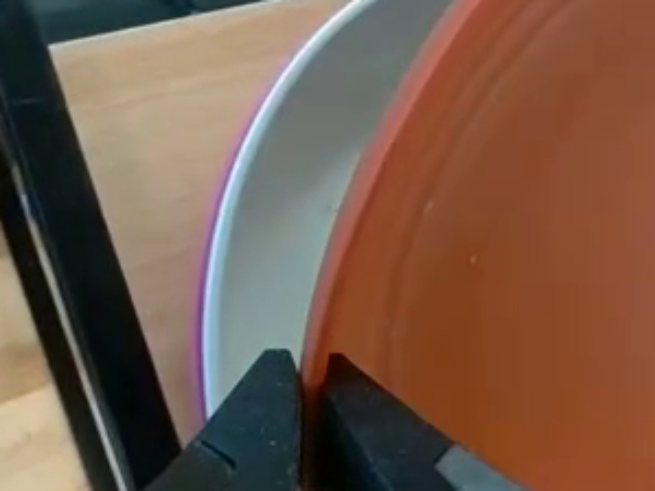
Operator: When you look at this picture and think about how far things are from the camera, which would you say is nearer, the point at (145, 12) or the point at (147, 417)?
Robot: The point at (147, 417).
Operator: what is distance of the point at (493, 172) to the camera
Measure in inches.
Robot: Around 4.7 inches.
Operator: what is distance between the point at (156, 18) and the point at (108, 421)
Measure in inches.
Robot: Around 25.3 inches.
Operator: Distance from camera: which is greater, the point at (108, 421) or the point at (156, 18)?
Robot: The point at (156, 18).
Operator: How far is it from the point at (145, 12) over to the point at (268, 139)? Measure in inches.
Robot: Around 24.2 inches.
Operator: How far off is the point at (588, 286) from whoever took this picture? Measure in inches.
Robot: Around 5.3 inches.
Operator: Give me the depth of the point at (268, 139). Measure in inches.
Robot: Around 5.8 inches.
